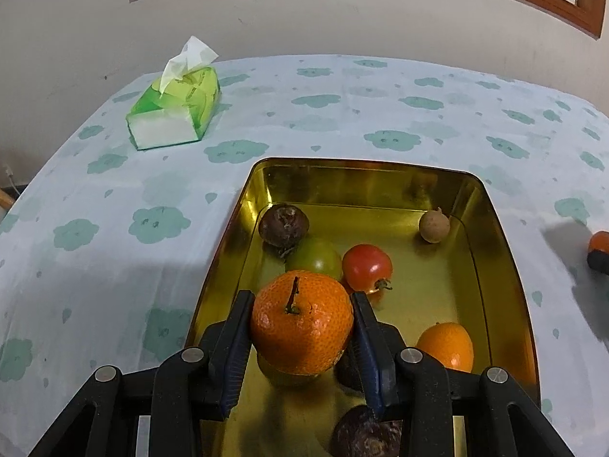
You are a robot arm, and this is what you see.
Question: I'd like to know the distance between the small tan fruit located at <434, 225> and the green tissue pack located at <175, 114>.
A) 123.3 inches
B) 11.6 inches
C) 56.1 inches
D) 25.5 inches
Answer: B

Question: I'm wondering whether the stemmed mandarin located at <301, 323> is less wide than 0.64 inches.
A) Yes
B) No
Answer: B

Question: Depth of the green tissue pack located at <175, 114> from the viewer?
A) 22.0 inches
B) 12.2 inches
Answer: B

Question: Can you see whether the gold-lined toffee tin located at <508, 280> or the small tan fruit located at <434, 225> is farther from the camera?
A) the gold-lined toffee tin
B) the small tan fruit
Answer: B

Question: How much distance lies between the red tomato located at <367, 267> and the smaller orange located at <446, 346>, point to point?
A) 5.0 inches
B) 2.7 inches
Answer: B

